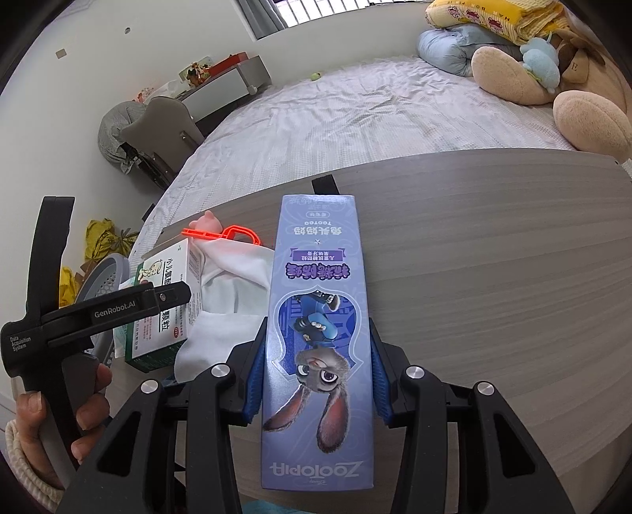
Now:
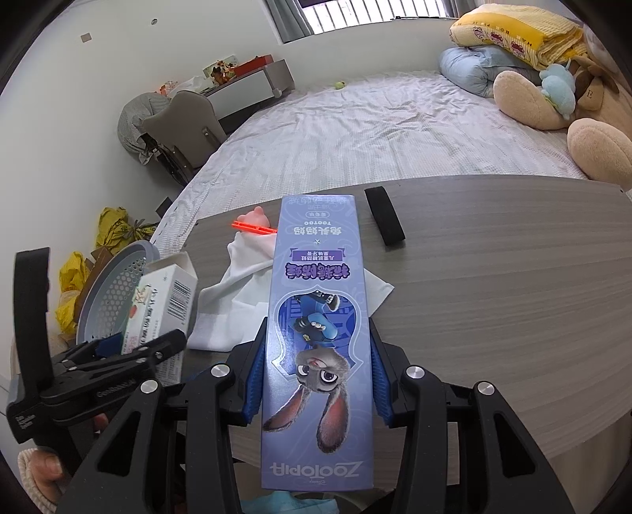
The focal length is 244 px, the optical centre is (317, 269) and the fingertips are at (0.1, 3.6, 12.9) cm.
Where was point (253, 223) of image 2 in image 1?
[202, 229]
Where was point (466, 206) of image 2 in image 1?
[442, 187]
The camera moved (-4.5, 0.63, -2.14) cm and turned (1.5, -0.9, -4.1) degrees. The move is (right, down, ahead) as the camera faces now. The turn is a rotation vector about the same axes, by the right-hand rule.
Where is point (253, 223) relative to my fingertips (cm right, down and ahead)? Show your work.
Match in image 1: (202, 229)
Lens distortion: too large to triangulate
Estimated depth ≈ 27.3 cm
Right of the camera ≈ -7.4 cm
Down from the camera ≈ -5.4 cm
Offset = (right, down, depth) − fingertips = (-7.4, -5.4, 27.3) − (0.1, 3.6, 12.9) = (-7.5, -9.0, 14.4) cm
Between the fingers? no
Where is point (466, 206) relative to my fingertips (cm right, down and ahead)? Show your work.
Match in image 1: (442, 187)
Lens distortion: too large to triangulate
Estimated depth ≈ 22.0 cm
Right of the camera ≈ 16.1 cm
Down from the camera ≈ -6.9 cm
Offset = (right, down, depth) − fingertips = (16.1, -6.9, 22.0) − (0.1, 3.6, 12.9) = (16.0, -10.5, 9.1) cm
Between the fingers? no
